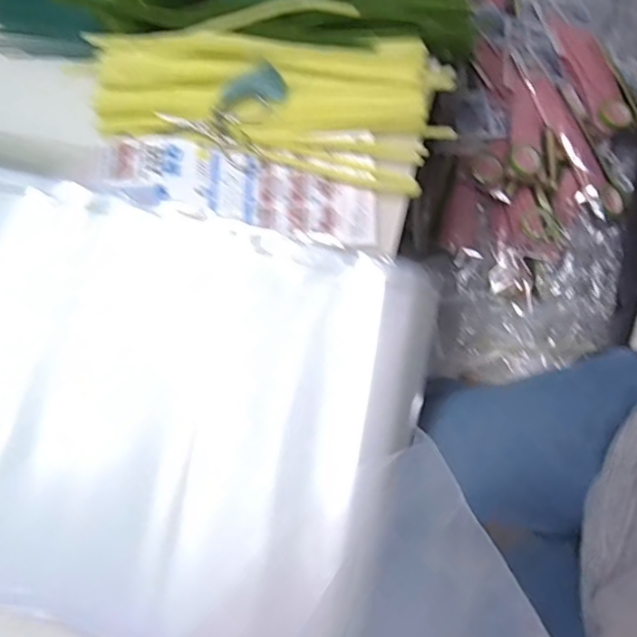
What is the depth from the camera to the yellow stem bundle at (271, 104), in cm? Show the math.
Edge pixels: (94, 116), (449, 130)
Physical size parallel to the image plane ≈ 32.3 cm
Apparent size = √((449 − 94)² + (130 − 116)²) = 355 px
Focal length ≈ 570 px
Depth = focal length × physical size ÷ apparent size = 570 × 32.3 ÷ 355 = 51.9 cm
